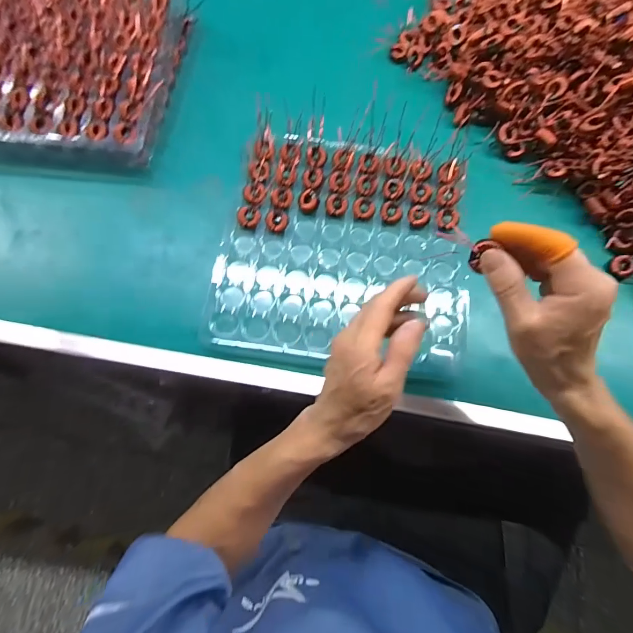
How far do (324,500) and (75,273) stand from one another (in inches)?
19.13

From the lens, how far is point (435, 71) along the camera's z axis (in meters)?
0.53

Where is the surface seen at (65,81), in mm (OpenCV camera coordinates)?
(-308, -289, 451)

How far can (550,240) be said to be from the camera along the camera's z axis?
246mm

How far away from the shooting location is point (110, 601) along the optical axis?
0.28 metres

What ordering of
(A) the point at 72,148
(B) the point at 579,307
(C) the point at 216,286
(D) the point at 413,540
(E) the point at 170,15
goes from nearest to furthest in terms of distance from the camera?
(B) the point at 579,307, (C) the point at 216,286, (A) the point at 72,148, (E) the point at 170,15, (D) the point at 413,540

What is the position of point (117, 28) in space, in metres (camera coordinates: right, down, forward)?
(-0.254, -0.368, 0.468)

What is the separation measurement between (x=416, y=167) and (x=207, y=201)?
270 mm

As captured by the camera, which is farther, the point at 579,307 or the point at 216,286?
the point at 216,286

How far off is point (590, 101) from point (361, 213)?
0.31m

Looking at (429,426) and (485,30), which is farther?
(429,426)

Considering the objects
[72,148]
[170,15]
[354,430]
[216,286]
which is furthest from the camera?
[170,15]

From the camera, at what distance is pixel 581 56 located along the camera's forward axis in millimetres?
466

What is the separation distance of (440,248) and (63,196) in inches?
18.63

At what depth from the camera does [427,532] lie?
579 millimetres

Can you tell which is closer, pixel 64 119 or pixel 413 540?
pixel 64 119

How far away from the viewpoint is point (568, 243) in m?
0.24

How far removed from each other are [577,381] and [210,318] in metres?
0.33

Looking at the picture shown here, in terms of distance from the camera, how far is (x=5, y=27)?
46.0 cm

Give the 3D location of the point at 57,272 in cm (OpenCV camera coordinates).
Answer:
(-30.0, -5.1, 42.6)

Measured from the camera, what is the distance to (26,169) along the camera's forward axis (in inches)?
18.35

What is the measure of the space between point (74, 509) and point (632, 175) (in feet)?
4.23

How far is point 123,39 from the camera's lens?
46.7 cm
